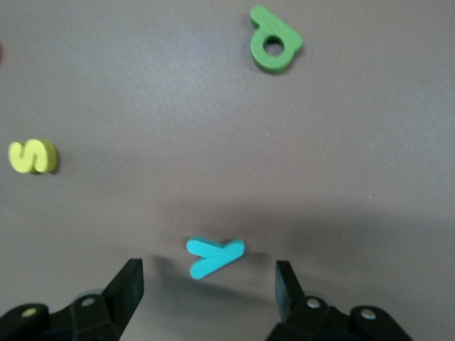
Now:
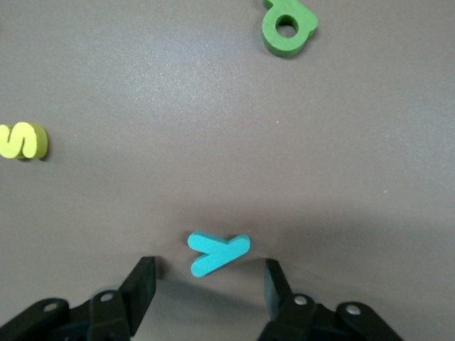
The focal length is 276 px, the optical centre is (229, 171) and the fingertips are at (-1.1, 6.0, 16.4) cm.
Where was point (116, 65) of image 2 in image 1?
[117, 84]
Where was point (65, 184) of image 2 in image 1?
[73, 195]
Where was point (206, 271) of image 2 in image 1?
[205, 273]
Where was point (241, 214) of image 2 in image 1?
[236, 220]
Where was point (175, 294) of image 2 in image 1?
[178, 292]
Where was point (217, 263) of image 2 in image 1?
[215, 266]
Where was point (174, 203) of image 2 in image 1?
[173, 211]
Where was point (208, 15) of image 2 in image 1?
[201, 36]
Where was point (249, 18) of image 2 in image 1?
[238, 37]
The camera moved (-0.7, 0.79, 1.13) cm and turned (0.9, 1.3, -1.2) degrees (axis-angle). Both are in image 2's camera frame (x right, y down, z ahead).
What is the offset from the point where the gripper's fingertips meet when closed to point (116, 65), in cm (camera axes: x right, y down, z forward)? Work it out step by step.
Match in image 1: (117, 84)
Lens distortion: small
Without the rotation = (117, 84) rotated by (-0.9, -1.3, 1.2) degrees = (112, 86)
Parallax in y = 86 - 65 = 21 px
Pixels from centre = 86 - 171 = -85 px
Depth = (focal length * move down - pixels from centre * move ahead) / parallax = (276 * 0.79 - (-85) * 1.13) / 21 = (218.04 - (-96.05)) / 21 = 314.09 / 21 = 15.0 cm
Right of the camera = (x - centre x) * depth / focal length = (116 - 229) * 15.0 / 276 = -6.1 cm
Down from the camera = (y - centre y) * depth / focal length = (65 - 171) * 15.0 / 276 = -5.8 cm
From the fingertips = (right, down, depth) - fingertips = (-6.1, -5.8, 15.0) - (-1.1, 6.0, 16.4) = (-5.0, -11.8, -1.4) cm
Between the fingers? no
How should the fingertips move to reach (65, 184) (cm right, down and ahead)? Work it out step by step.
Match in image 1: (73, 195)
Lens distortion: small
Without the rotation = (73, 195) rotated by (-0.9, -1.3, 1.2) degrees = (64, 196)
Parallax in y = 196 - 184 = 12 px
Pixels from centre = 196 - 171 = 25 px
Depth = (focal length * move down - pixels from centre * move ahead) / parallax = (276 * 0.79 - 25 * 1.13) / 12 = (218.04 - 28.25) / 12 = 189.79 / 12 = 15.8 cm
Right of the camera = (x - centre x) * depth / focal length = (65 - 229) * 15.8 / 276 = -9.4 cm
Down from the camera = (y - centre y) * depth / focal length = (184 - 171) * 15.8 / 276 = 0.7 cm
From the fingertips = (right, down, depth) - fingertips = (-9.4, 0.7, 15.8) - (-1.1, 6.0, 16.4) = (-8.3, -5.3, -0.6) cm
Between the fingers? no
